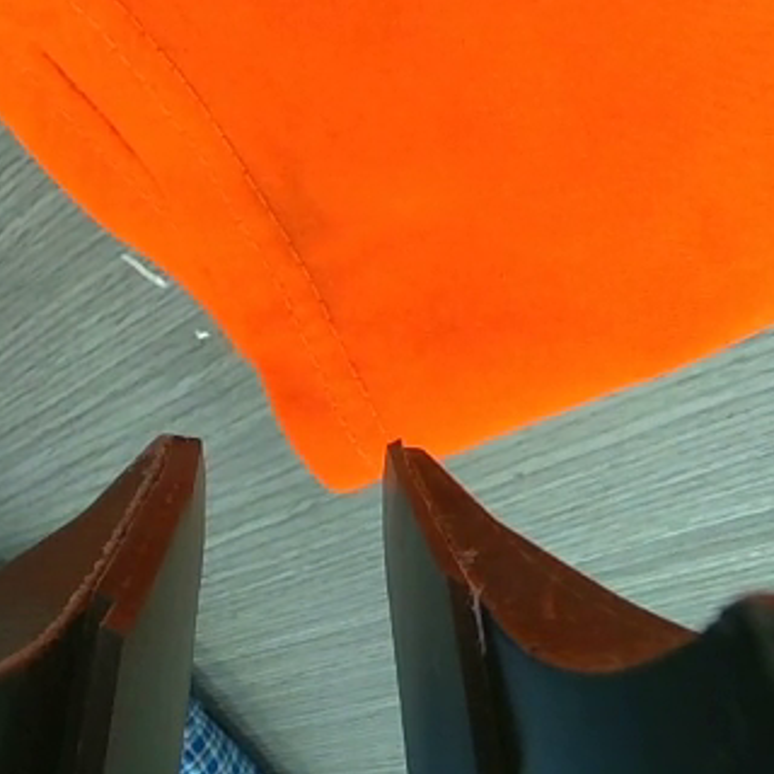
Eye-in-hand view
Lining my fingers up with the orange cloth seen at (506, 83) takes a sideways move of 3.3cm right.
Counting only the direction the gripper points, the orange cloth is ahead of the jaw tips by 3.9cm.
